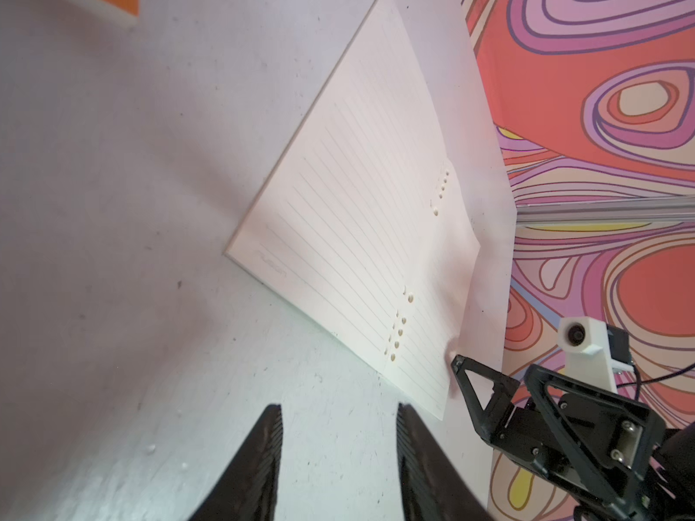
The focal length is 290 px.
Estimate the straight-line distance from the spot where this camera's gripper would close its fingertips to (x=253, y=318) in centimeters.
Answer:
5.3

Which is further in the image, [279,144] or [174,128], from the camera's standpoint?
[279,144]

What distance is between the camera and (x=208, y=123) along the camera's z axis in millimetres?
106

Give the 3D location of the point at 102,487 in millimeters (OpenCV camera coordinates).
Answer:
(-74, 64, 85)

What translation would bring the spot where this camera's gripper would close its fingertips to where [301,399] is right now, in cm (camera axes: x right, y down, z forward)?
(-2.0, 1.7, 5.3)

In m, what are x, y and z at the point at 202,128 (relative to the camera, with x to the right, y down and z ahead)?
(-0.053, -0.045, 0.104)

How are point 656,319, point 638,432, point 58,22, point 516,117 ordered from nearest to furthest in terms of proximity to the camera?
1. point 58,22
2. point 638,432
3. point 516,117
4. point 656,319

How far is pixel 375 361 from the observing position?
7.97 inches

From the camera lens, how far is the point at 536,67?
411 mm

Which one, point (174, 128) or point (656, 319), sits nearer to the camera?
point (174, 128)

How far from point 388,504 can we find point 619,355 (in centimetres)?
24.0

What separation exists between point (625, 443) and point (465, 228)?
219 millimetres

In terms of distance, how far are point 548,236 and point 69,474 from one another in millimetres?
817

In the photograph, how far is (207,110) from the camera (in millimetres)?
105

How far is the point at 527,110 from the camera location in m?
0.476

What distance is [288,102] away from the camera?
13.5 cm

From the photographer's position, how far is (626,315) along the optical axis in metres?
0.565

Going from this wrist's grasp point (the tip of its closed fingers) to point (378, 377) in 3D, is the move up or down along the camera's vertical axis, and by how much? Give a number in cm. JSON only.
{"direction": "down", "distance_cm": 2.8}

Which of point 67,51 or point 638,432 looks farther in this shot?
point 638,432

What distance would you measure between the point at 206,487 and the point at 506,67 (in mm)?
538

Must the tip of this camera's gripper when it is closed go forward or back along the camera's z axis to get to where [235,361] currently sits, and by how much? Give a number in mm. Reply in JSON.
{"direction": "forward", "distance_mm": 23}

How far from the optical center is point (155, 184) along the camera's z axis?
0.305 feet

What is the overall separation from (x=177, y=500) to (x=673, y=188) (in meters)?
0.820

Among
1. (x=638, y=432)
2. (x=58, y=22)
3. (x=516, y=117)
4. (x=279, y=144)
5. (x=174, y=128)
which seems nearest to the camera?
(x=58, y=22)

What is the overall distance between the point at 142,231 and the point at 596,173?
726 millimetres

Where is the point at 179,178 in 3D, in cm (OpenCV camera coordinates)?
(-5.8, -2.7, 9.9)

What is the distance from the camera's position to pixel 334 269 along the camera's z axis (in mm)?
164
